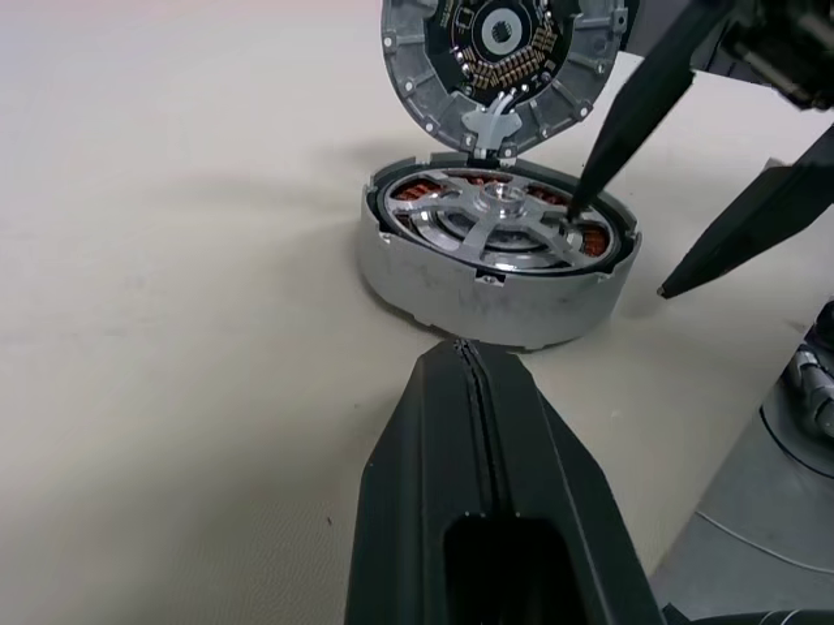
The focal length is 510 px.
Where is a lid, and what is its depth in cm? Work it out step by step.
Location: (493, 77)
Edges: (391, 79), (606, 79)
Size in pixels = 606 - 391 = 215 px
Physical size ≈ 7.8 cm
Distance from the camera = focal length * physical size / size in pixels = 510 * 7.8 / 215 = 18.5 cm
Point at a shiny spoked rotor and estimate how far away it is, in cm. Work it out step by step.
Location: (493, 220)
Edges: (381, 211), (616, 230)
Size in pixels = sqrt((616 - 381)^2 + (230 - 211)^2) = 236 px
Physical size ≈ 8.3 cm
Distance from the camera = focal length * physical size / size in pixels = 510 * 8.3 / 236 = 17.9 cm
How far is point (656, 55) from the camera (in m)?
0.148
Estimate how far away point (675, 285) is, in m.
0.163
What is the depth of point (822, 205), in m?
0.141
